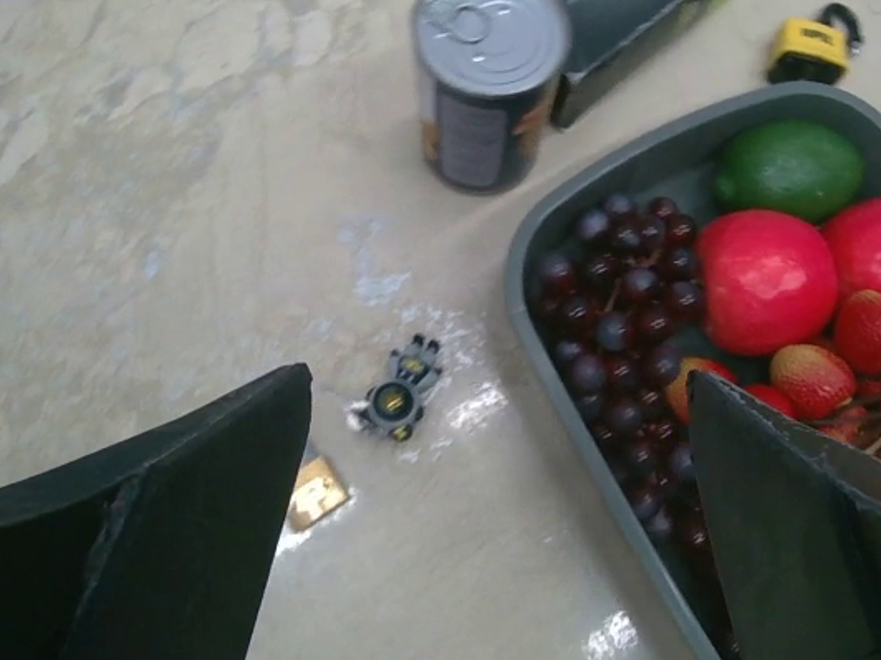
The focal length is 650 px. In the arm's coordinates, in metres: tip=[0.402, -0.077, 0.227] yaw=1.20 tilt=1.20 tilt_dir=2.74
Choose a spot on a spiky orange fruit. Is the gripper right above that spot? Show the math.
Spiky orange fruit: at (817, 382)
Going straight down, the gripper lands at: (482, 463)
Gap right in the image ≈ 0.158 m
Gap up in the image ≈ 0.032 m
Image right, in the arm's axes = (cos(yaw), sin(yaw)) = (cos(1.20), sin(1.20)) = (0.362, 0.932)
Image up, in the arm's axes = (-sin(yaw), cos(yaw)) = (-0.932, 0.362)
Move = gap right × image right + gap up × image up = 0.158 × (0.362, 0.932) + 0.032 × (-0.932, 0.362) = (0.027, 0.159) m
New position = tip + move = (0.402, -0.077) + (0.027, 0.159) = (0.429, 0.082) m
Length of the move = √(0.027² + 0.159²) = 0.161 m
Lined up (within 0.02 m)? 0.161 ≥ 0.02, so no
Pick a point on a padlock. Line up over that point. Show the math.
Padlock: at (810, 48)
Going straight down, the gripper lands at: (482, 463)
Gap right in the image ≈ 0.208 m
Gap up in the image ≈ 0.262 m
Image right, in the arm's axes = (cos(yaw), sin(yaw)) = (cos(1.20), sin(1.20)) = (0.362, 0.932)
Image up, in the arm's axes = (-sin(yaw), cos(yaw)) = (-0.932, 0.362)
Move = gap right × image right + gap up × image up = 0.208 × (0.362, 0.932) + 0.262 × (-0.932, 0.362) = (-0.169, 0.289) m
New position = tip + move = (0.402, -0.077) + (-0.169, 0.289) = (0.233, 0.212) m
Length of the move = √((-0.169)² + 0.289²) = 0.335 m
Lined up before the move (within 0.02 m)? 0.335 ≥ 0.02, so no
